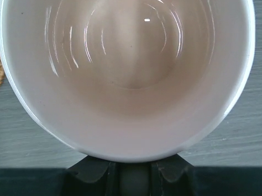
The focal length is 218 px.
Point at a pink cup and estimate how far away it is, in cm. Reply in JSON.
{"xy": [124, 59], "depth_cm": 13.0}
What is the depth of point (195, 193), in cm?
3.5
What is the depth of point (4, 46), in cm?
7.7
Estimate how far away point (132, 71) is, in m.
0.13
